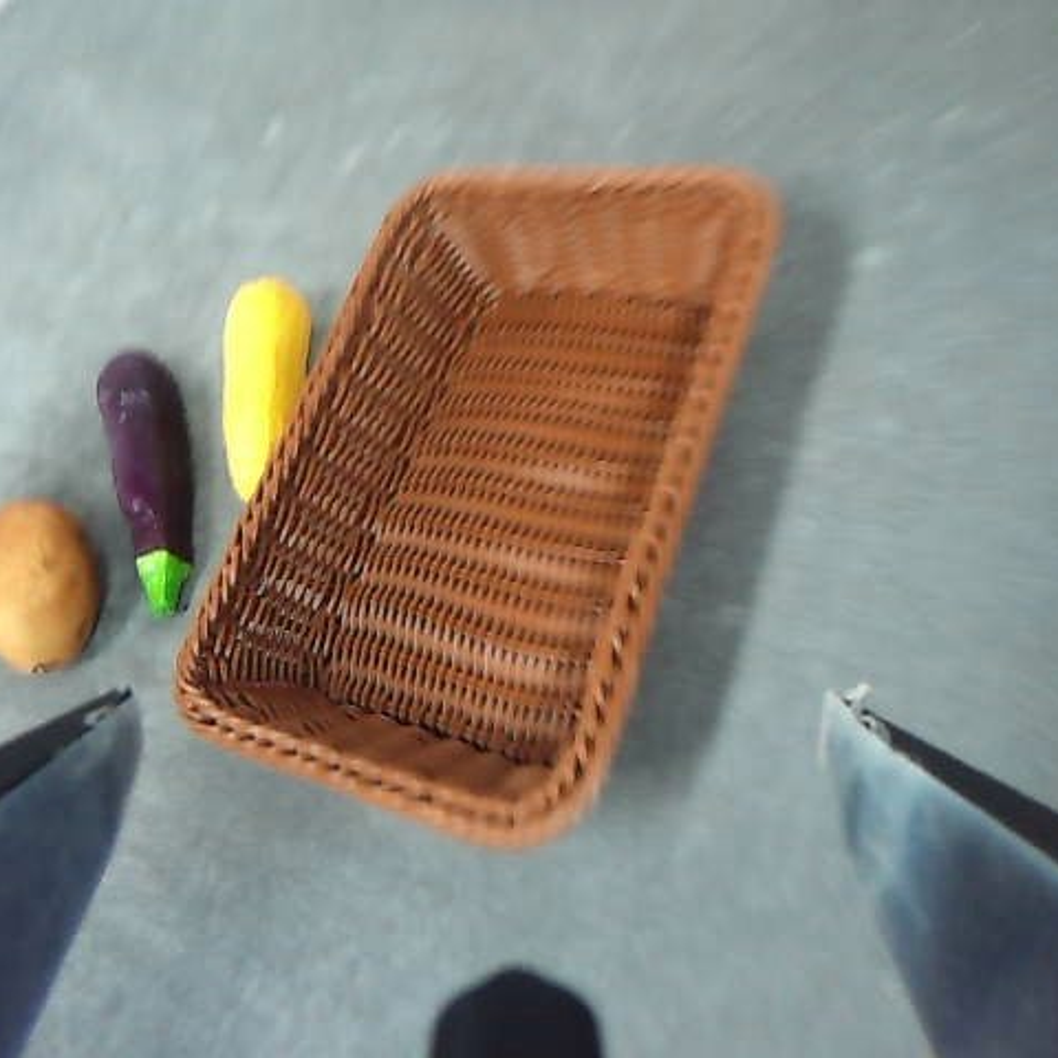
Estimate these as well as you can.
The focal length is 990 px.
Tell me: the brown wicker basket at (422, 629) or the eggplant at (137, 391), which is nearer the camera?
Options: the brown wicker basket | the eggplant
the brown wicker basket

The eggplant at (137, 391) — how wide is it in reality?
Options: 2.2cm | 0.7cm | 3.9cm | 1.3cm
3.9cm

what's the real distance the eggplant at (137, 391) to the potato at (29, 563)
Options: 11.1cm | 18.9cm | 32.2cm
11.1cm

